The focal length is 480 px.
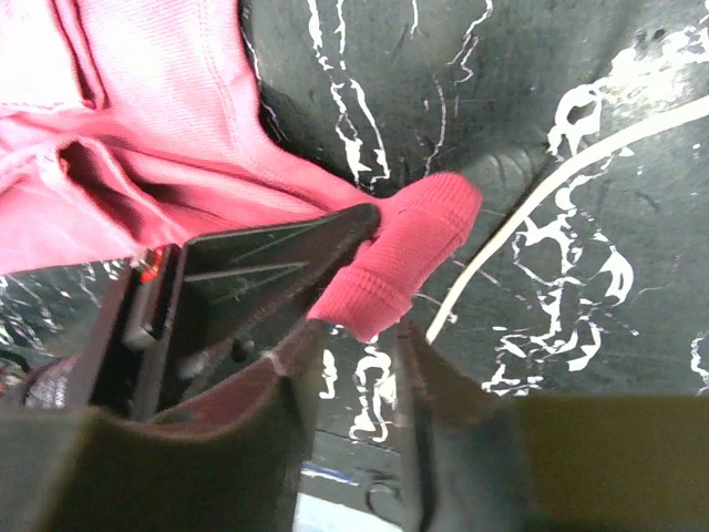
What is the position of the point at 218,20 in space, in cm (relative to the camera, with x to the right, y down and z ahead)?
(-5.4, -9.9, 19.6)

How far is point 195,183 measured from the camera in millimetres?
249

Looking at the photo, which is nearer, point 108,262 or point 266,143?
point 266,143

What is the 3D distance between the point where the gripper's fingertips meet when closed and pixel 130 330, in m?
0.080

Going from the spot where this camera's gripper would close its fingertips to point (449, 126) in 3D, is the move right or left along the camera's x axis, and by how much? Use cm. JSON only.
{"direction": "right", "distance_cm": 3.7}

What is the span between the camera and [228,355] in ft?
0.514

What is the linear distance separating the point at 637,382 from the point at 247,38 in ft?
0.806

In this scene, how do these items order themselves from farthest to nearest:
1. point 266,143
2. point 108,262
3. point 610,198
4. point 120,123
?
point 108,262 → point 120,123 → point 266,143 → point 610,198

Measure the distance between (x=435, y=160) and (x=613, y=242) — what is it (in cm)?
8.2

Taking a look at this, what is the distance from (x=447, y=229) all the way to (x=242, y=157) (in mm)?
114

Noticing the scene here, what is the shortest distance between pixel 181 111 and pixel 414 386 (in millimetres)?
193

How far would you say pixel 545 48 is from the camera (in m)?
0.160

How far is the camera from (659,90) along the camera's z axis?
0.509ft

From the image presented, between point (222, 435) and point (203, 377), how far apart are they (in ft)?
0.352

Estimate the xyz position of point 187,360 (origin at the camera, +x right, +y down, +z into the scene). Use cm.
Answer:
(-5.4, 3.1, 16.0)

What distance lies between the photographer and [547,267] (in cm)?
21.4

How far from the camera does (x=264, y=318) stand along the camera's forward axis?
165 millimetres

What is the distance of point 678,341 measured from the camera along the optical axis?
21.3 cm

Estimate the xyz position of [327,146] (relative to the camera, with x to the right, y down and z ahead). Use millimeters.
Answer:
(-12, -53, 216)

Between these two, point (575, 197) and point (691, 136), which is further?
point (575, 197)

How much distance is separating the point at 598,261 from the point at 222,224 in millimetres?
187

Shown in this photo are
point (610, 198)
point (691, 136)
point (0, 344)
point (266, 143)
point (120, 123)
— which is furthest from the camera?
point (0, 344)

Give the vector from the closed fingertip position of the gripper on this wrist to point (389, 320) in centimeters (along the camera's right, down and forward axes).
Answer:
(1.1, -0.1, 0.8)

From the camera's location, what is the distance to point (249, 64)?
205 millimetres

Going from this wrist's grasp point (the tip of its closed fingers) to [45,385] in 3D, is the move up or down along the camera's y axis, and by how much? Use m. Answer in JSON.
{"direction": "down", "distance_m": 0.023}

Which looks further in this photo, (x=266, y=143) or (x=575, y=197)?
(x=266, y=143)

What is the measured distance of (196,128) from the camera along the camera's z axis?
232mm
